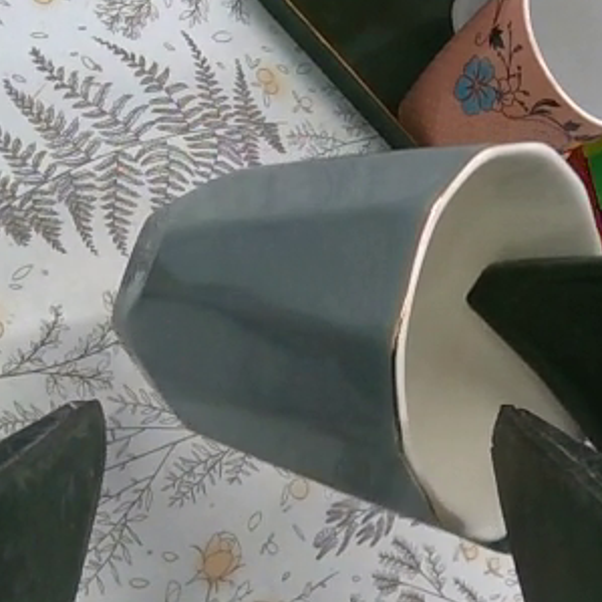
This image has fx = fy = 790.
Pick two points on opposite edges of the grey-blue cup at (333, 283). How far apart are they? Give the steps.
Physical span ≈ 9.5 cm
Edge pixels: (147, 221), (498, 338)
Span in pixels = √((498 − 147)² + (338 − 221)²) = 370 px
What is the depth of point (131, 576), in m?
0.299
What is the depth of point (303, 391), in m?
0.157
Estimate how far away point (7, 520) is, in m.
0.102
